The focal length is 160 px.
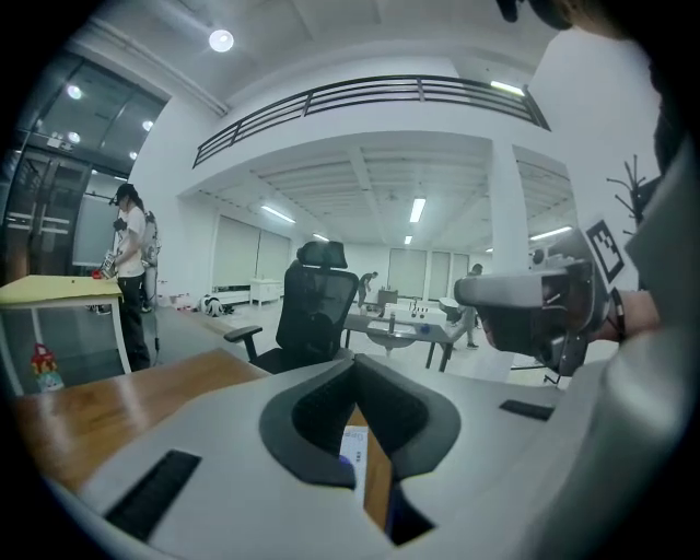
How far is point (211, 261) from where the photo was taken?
3330mm

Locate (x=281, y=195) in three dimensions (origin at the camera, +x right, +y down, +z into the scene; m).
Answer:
(-1.509, -1.780, 3.192)

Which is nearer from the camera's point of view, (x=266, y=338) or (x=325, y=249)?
(x=325, y=249)

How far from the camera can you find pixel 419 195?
273.9cm

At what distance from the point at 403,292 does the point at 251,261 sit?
503.2cm

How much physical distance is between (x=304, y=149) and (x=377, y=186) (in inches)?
59.27

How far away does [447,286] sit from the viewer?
5.005m

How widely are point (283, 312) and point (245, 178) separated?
2.818 metres

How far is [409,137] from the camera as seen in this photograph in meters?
1.220

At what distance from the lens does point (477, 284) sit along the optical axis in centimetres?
12.5

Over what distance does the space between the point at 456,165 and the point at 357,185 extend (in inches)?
64.10

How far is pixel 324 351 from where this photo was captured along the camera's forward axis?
93.8 centimetres

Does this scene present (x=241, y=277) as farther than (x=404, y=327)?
Yes

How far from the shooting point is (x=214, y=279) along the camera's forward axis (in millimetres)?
3546

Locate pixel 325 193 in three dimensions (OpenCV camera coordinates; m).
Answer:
(-0.527, -1.702, 3.085)

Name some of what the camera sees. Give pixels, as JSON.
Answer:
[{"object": "pack", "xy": [354, 448]}]

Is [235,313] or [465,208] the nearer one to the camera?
[465,208]

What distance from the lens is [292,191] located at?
10.064ft
